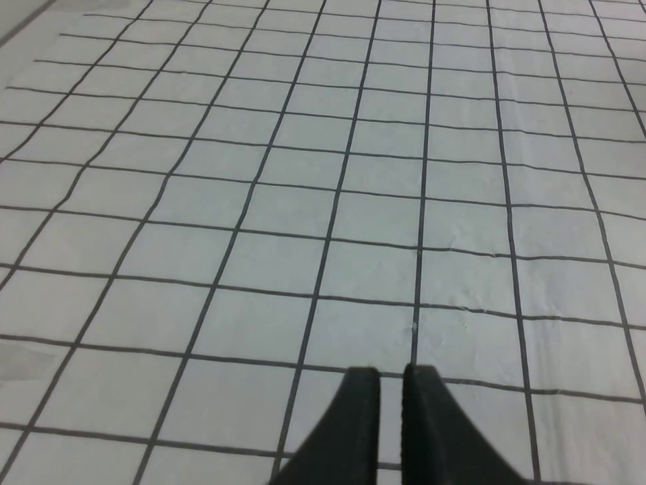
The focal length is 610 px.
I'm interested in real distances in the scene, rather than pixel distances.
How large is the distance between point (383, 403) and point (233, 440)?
0.199 feet

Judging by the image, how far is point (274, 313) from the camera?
281 mm

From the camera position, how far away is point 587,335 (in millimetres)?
268

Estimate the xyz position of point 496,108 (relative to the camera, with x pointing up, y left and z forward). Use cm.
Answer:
(9.1, -11.7, 40.6)

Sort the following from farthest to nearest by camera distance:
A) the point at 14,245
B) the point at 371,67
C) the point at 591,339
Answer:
the point at 371,67
the point at 14,245
the point at 591,339

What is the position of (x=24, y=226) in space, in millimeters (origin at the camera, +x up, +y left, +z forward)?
(8, 154, 328)

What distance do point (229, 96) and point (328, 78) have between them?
7.1 cm

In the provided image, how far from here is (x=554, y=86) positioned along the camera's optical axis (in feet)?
1.40

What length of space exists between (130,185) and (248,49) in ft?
0.55

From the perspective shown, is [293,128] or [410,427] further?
[293,128]

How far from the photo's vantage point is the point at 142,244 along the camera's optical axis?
0.32 metres

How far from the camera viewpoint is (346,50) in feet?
1.52

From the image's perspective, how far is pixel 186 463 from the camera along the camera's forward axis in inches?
9.12

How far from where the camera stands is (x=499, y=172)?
14.00 inches

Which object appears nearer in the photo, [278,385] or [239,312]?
[278,385]

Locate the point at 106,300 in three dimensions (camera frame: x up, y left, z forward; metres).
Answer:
(-0.027, 0.100, 0.290)

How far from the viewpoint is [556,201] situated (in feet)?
1.10

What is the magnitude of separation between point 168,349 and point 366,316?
0.288 ft

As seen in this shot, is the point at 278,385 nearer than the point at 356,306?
Yes

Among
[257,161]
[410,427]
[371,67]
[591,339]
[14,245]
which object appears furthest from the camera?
[371,67]

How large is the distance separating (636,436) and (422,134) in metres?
0.22

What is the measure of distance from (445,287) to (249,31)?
0.965 ft

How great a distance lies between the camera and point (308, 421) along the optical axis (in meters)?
0.24
